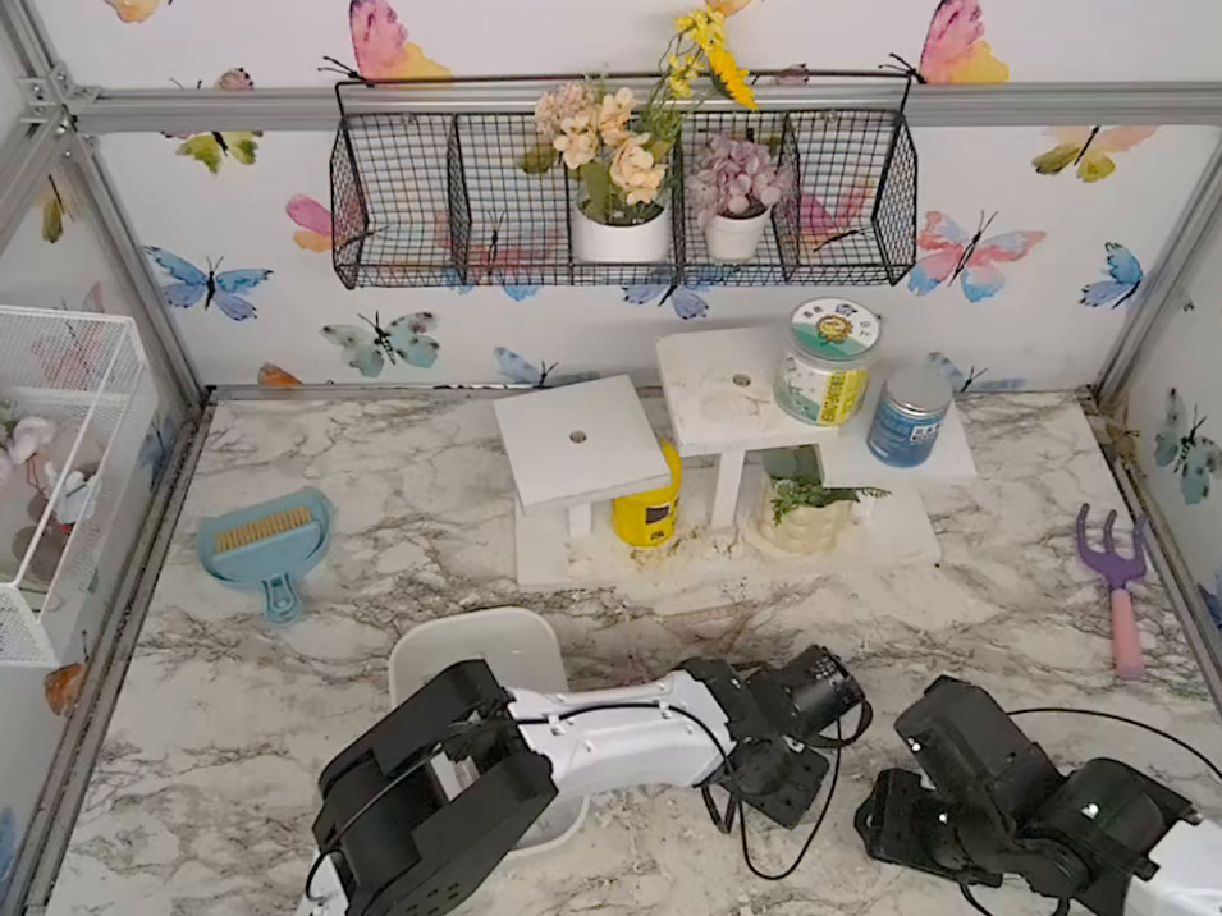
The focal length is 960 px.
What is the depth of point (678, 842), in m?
0.879
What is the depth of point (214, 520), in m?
1.111
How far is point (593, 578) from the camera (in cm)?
104.7
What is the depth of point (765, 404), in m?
0.908
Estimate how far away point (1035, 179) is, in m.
1.042
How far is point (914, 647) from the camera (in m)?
1.006
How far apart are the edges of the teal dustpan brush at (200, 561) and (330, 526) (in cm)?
14.3
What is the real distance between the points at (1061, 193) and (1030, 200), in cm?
3.3
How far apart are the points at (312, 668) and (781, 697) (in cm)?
50.9
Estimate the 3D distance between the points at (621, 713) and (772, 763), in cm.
16.6
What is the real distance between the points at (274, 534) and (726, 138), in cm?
64.4
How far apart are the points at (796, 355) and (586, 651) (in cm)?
37.8
